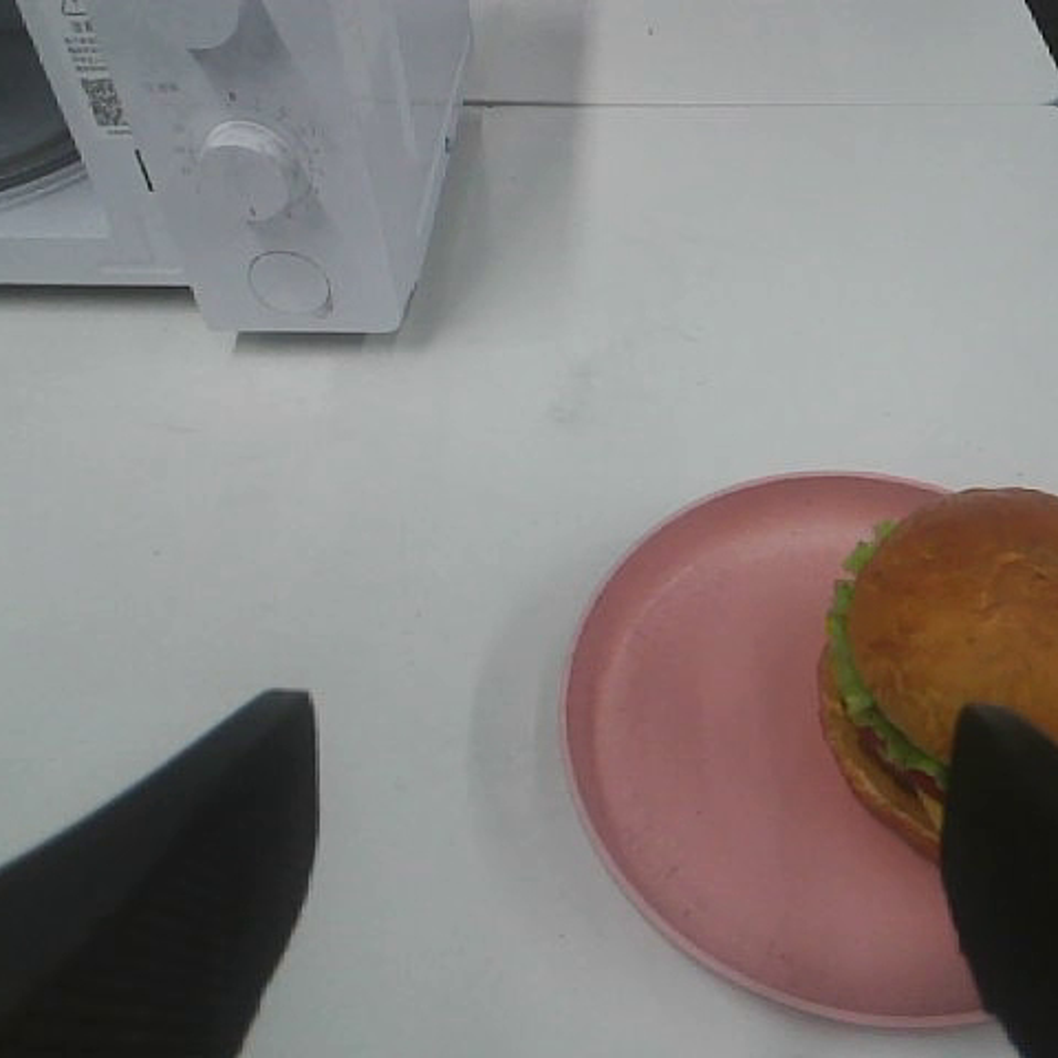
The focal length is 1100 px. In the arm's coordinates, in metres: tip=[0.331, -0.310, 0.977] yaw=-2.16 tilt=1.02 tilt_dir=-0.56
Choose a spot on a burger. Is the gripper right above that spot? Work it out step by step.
Burger: pixel (1012, 627)
Spot straight below the gripper: below the image
Error right in the image ≈ 0.101 m
Error up in the image ≈ 0.107 m
Image right, in the arm's axes = (cos(yaw), sin(yaw)) = (cos(-2.16), sin(-2.16)) = (-0.556, -0.831)
Image up, in the arm's axes = (-sin(yaw), cos(yaw)) = (0.831, -0.556)
Move = error right × image right + error up × image up = 0.101 × (-0.556, -0.831) + 0.107 × (0.831, -0.556) = (0.033, -0.143) m
Target = tip + move = (0.331, -0.310) + (0.033, -0.143) = (0.364, -0.453) m
Length of the move = √(0.033² + (-0.143)²) = 0.147 m
Lined up (within 0.02 m)? 0.147 ≥ 0.02, so no
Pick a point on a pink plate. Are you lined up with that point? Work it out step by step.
Pink plate: pixel (697, 750)
Spot straight below the gripper: below the image
Error right in the image ≈ 0.016 m
Error up in the image ≈ 0.113 m
Image right, in the arm's axes = (cos(yaw), sin(yaw)) = (cos(-2.16), sin(-2.16)) = (-0.556, -0.831)
Image up, in the arm's axes = (-sin(yaw), cos(yaw)) = (0.831, -0.556)
Move = error right × image right + error up × image up = 0.016 × (-0.556, -0.831) + 0.113 × (0.831, -0.556) = (0.085, -0.076) m
Target = tip + move = (0.331, -0.310) + (0.085, -0.076) = (0.416, -0.386) m
Length of the move = √(0.085² + (-0.076)²) = 0.114 m
Lined up (within 0.02 m)? 0.114 ≥ 0.02, so no
